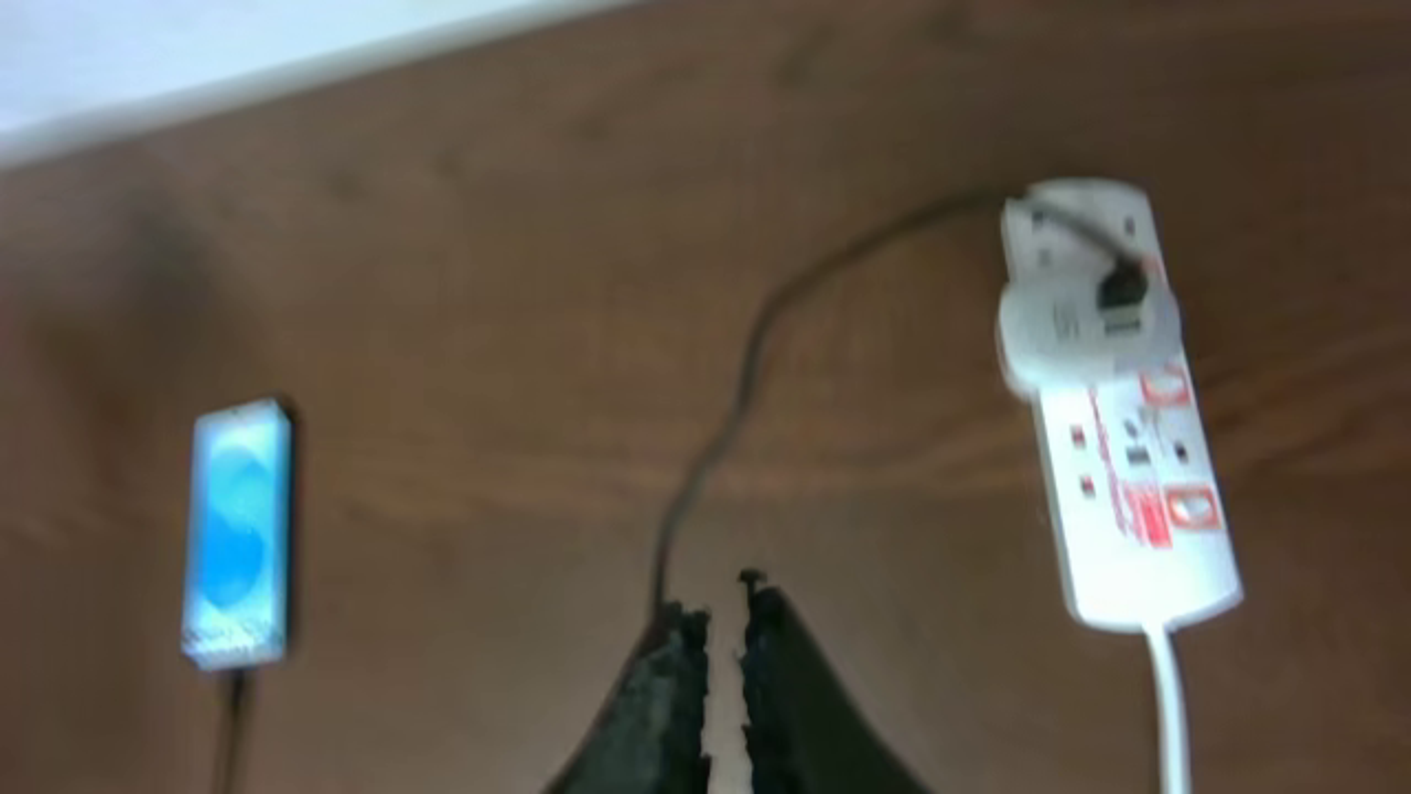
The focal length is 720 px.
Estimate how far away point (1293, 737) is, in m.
0.29
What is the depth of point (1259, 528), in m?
0.31
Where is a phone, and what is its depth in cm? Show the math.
Location: (243, 462)
Edge pixels: (234, 668), (243, 405)
Size in pixels = sqrt((243 - 234)^2 + (668 - 405)^2) = 263 px
Real size ≈ 17.1 cm
Depth = focal length * real size / size in pixels = 720 * 17.1 / 263 = 46.8 cm
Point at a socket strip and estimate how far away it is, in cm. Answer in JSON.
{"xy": [1129, 473], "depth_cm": 30.6}
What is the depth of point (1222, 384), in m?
0.33
